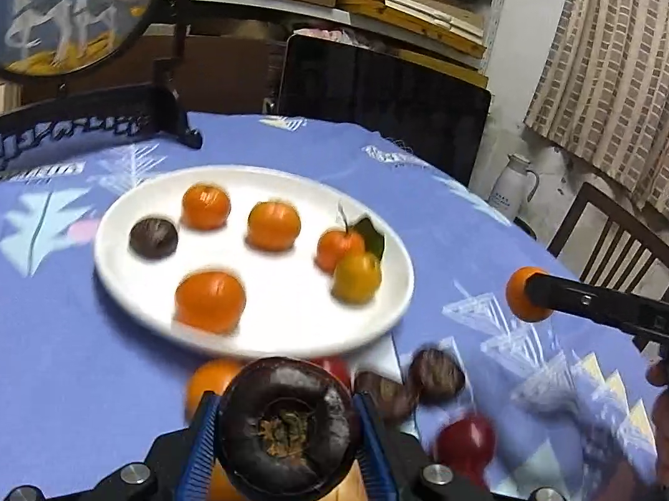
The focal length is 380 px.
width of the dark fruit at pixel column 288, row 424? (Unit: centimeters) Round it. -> Maybe 4 cm.
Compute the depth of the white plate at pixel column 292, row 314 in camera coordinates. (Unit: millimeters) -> The white plate at pixel column 292, row 314 sits about 281 mm away.
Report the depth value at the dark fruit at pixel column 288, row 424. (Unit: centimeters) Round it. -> Maybe 10 cm.
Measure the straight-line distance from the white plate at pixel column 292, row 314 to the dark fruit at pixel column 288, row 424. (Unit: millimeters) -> Roughly 179 mm.
